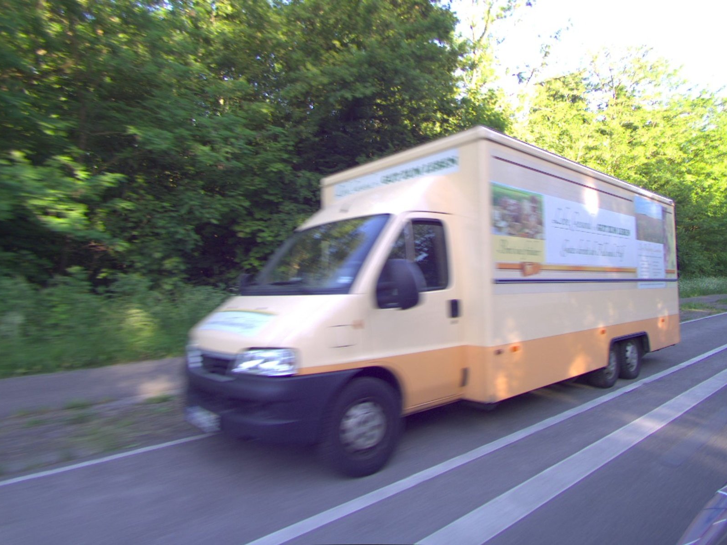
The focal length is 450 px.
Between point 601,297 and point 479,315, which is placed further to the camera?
point 601,297

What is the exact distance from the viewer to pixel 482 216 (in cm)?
407

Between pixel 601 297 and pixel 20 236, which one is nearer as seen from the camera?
pixel 601 297

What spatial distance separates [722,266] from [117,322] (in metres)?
44.5

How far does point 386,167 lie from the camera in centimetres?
499

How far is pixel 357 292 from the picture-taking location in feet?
11.2

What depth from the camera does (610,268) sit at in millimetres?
5734

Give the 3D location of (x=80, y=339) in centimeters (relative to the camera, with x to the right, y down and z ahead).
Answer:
(-450, 103, 725)

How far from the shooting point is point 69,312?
7744 mm

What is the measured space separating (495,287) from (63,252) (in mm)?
10872

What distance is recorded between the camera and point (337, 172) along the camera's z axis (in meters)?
5.69

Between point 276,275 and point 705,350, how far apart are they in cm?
831

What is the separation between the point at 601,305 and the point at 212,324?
4.50m

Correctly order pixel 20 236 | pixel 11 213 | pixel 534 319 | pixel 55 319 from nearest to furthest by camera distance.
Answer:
pixel 534 319 → pixel 55 319 → pixel 11 213 → pixel 20 236

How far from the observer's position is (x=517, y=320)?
4.22 metres

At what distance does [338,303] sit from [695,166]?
45.6 metres

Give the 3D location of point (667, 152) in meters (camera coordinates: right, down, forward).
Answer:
(21.58, -8.15, 31.58)

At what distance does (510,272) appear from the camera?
4.20m

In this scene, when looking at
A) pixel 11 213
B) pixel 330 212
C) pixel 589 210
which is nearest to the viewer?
pixel 330 212

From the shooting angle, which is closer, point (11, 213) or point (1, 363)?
point (1, 363)

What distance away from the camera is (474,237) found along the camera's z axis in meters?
4.13

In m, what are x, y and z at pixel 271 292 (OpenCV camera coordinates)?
(-0.81, 0.17, 3.97)

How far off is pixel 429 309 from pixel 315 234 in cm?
197
